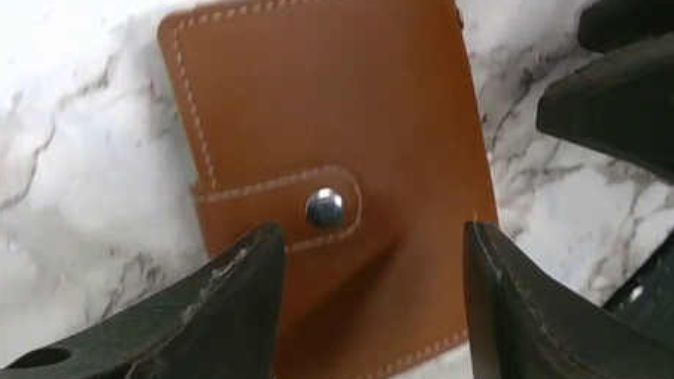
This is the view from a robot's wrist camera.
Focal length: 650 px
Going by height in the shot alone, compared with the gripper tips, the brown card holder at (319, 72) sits higher.
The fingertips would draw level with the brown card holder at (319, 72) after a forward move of 1.4 in.
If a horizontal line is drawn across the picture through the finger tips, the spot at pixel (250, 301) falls below it.
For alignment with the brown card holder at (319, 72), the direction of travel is left.
